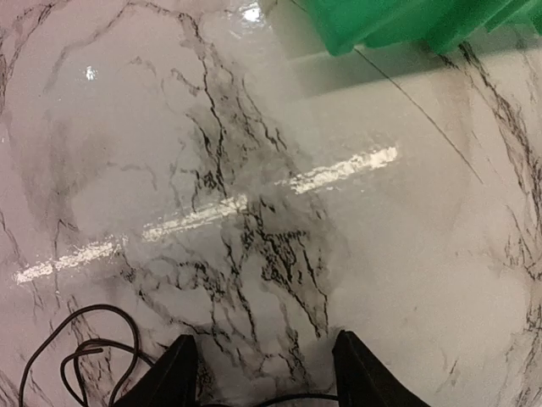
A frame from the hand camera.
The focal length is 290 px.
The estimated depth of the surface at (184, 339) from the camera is 9 centimeters.
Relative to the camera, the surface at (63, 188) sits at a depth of 10 centimeters.
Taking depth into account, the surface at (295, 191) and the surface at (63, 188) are 9 centimeters apart.
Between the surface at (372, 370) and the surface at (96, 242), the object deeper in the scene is the surface at (96, 242).
